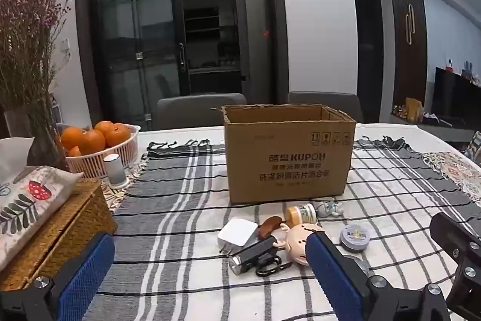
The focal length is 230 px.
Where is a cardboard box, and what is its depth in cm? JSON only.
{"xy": [284, 151], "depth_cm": 36.5}
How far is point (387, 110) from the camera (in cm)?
232.2
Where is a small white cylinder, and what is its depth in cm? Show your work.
Location: (113, 161)
Edge pixels: (109, 154), (121, 188)
Span in pixels = √((121 − 109)² + (188 − 154)²) = 36 px
Physical span ≈ 8.2 cm
Distance from the camera = focal length × physical span ÷ span in pixels = 230 × 8.2 ÷ 36 = 52.4 cm
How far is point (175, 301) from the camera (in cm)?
25.1
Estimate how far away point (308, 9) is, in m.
1.25
